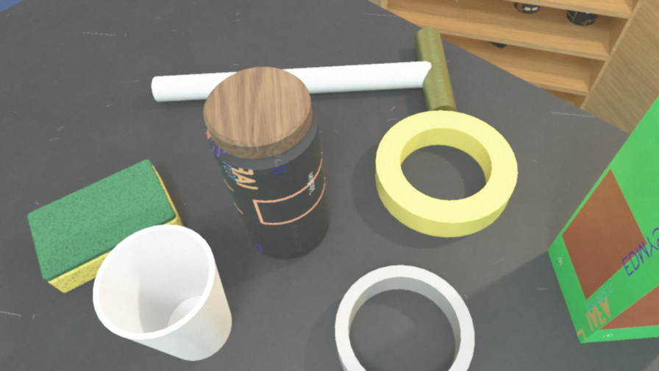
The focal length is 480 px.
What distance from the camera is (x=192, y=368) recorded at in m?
0.34

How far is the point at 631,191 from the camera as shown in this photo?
0.858 feet

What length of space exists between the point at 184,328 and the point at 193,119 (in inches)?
10.09

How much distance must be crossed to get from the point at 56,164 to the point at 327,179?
0.26 meters

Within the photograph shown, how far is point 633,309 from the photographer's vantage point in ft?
0.91

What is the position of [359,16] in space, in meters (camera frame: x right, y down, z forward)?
(0.034, -0.195, 0.550)

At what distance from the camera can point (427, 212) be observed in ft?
1.22

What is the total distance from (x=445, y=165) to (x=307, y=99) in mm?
191

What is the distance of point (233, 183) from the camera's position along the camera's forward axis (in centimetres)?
30.0

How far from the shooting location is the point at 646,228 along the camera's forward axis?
9.91 inches

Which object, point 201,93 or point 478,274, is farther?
point 201,93

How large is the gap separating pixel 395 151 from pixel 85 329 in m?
0.28

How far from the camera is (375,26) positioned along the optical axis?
538mm

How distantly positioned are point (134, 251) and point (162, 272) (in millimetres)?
34

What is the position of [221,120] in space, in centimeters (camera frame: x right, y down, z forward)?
(-6.2, -3.7, 27.3)

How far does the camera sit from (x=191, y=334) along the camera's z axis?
28.6 centimetres

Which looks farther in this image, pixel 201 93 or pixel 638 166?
pixel 201 93

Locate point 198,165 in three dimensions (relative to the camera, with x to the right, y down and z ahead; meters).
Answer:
(-0.121, -0.019, 0.443)

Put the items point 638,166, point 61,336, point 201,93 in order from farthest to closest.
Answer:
1. point 201,93
2. point 61,336
3. point 638,166

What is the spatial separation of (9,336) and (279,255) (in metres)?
0.21

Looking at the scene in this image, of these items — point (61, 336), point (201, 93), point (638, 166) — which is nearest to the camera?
point (638, 166)

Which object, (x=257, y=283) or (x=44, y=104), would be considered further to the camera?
(x=44, y=104)

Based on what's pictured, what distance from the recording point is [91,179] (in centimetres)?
44.1
